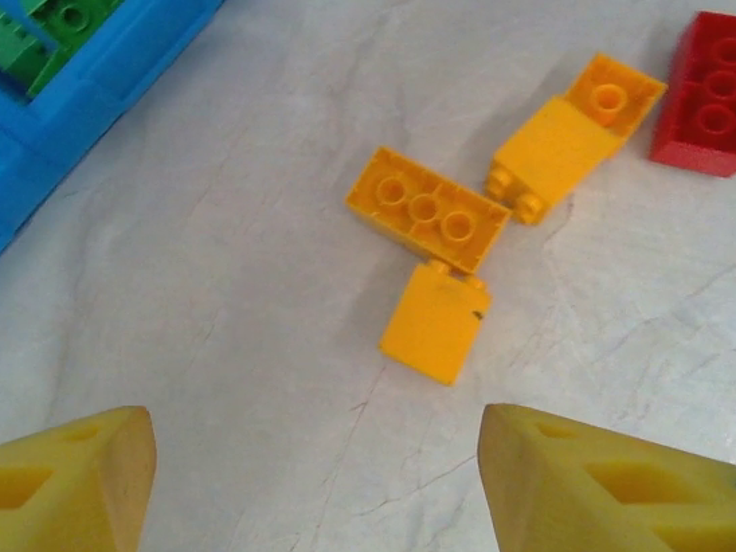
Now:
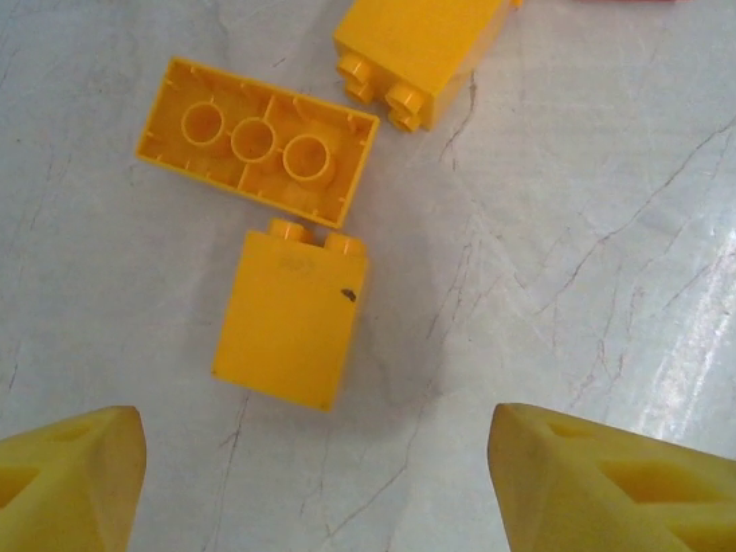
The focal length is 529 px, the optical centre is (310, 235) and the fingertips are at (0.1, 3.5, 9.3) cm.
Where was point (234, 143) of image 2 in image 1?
[411, 207]
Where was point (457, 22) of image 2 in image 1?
[572, 164]
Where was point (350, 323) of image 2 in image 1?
[475, 333]
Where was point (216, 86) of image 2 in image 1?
[404, 169]
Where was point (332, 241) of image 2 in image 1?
[470, 280]
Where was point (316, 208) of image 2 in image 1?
[460, 259]
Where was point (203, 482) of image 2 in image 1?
[334, 434]
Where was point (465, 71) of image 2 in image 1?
[568, 194]
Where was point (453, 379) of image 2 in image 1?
[526, 395]
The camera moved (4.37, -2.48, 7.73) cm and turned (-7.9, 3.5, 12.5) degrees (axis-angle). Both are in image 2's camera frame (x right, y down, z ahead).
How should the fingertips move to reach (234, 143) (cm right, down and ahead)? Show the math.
Same point in image 1: (411, 207)
Lens distortion: small
Without the rotation = (411, 207) rotated by (7.9, -3.5, -12.5) degrees = (363, 116)
Shift in x = 363 - 234 = 129 px
Pixels from centre = 363 - 310 = 53 px
Depth = (focal length × move right - pixels from centre × move ahead) / shift = (529 × 4.37 - 53 × 7.73) / 129 = (2311.73 - 409.69) / 129 = 1902.04 / 129 = 14.7 cm
Right of the camera = (x - centre x) × depth / focal length = (234 - 310) × 14.7 / 529 = -2.1 cm
Down from the camera = (y - centre y) × depth / focal length = (143 - 235) × 14.7 / 529 = -2.6 cm
Offset = (right, down, depth) - fingertips = (-2.1, -2.6, 14.7) - (0.1, 3.5, 9.3) = (-2.2, -6.1, 5.4) cm
Between the fingers? no
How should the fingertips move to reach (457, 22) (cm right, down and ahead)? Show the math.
Same point in image 1: (572, 164)
Lens distortion: small
Without the rotation = (572, 164) rotated by (7.9, -3.5, -12.5) degrees = (512, 39)
Shift in x = 512 - 457 = 55 px
Pixels from centre = 512 - 310 = 202 px
Depth = (focal length × move right - pixels from centre × move ahead) / shift = (529 × 4.37 - 202 × 7.73) / 55 = (2311.73 - 1561.46) / 55 = 750.27 / 55 = 13.6 cm
Right of the camera = (x - centre x) × depth / focal length = (457 - 310) × 13.6 / 529 = 3.8 cm
Down from the camera = (y - centre y) × depth / focal length = (22 - 235) × 13.6 / 529 = -5.5 cm
Offset = (right, down, depth) - fingertips = (3.8, -5.5, 13.6) - (0.1, 3.5, 9.3) = (3.7, -9.0, 4.3) cm
Between the fingers? no
